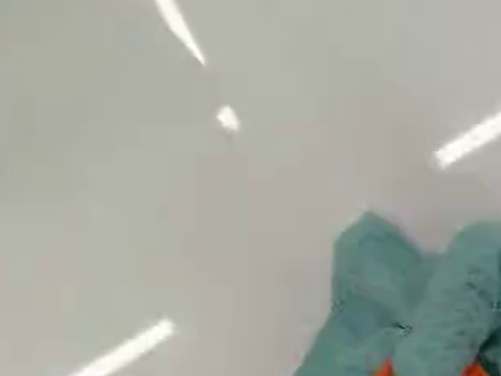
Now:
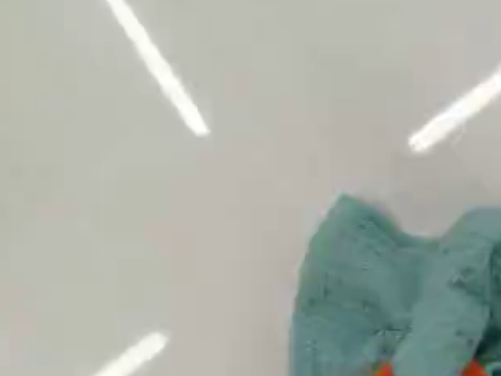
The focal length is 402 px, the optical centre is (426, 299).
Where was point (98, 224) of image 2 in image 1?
[224, 133]
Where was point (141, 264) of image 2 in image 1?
[261, 170]
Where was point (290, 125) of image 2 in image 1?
[405, 63]
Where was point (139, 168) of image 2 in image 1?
[267, 89]
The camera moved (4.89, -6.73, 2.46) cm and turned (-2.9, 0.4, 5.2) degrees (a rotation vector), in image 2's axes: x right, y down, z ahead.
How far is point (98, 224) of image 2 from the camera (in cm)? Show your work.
Same point in image 1: (224, 133)
Lens distortion: small
Corrected for the turn = (224, 133) rotated by (2.9, -0.4, -5.2) degrees = (201, 128)
Shift in x = 201 − 98 = 103 px
Pixels from centre = 201 − 426 = -225 px
Depth = (focal length × move right − pixels from centre × move ahead) ÷ shift = (402 × 4.89 − (-225) × 2.46) ÷ 103 = (1965.78 − (-553.5)) ÷ 103 = 2519.28 ÷ 103 = 24.5 cm
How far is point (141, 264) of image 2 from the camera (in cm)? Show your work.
Same point in image 1: (261, 170)
Lens distortion: small
Corrected for the turn = (261, 170) rotated by (2.9, -0.4, -5.2) degrees = (243, 163)
Shift in x = 243 − 141 = 102 px
Pixels from centre = 243 − 426 = -183 px
Depth = (focal length × move right − pixels from centre × move ahead) ÷ shift = (402 × 4.89 − (-183) × 2.46) ÷ 102 = (1965.78 − (-450.18)) ÷ 102 = 2415.96 ÷ 102 = 23.7 cm
